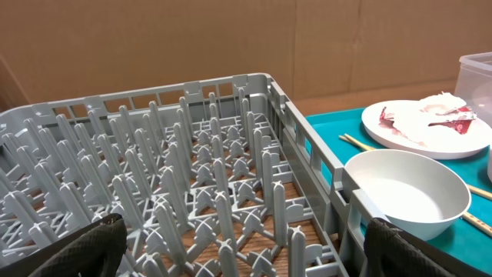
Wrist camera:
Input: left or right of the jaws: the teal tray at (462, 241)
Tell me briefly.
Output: Right, I think.
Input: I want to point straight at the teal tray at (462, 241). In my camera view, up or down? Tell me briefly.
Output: Direction: down.
